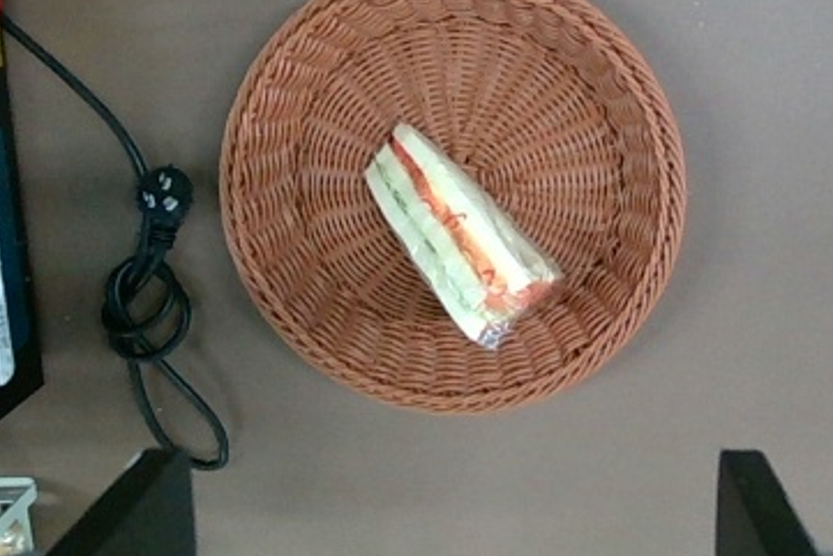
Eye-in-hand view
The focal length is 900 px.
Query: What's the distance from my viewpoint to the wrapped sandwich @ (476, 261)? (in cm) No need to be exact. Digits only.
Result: 51
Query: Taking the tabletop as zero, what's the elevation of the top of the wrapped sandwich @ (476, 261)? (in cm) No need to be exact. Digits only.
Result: 13
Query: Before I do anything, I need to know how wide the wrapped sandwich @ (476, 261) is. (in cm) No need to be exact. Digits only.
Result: 6
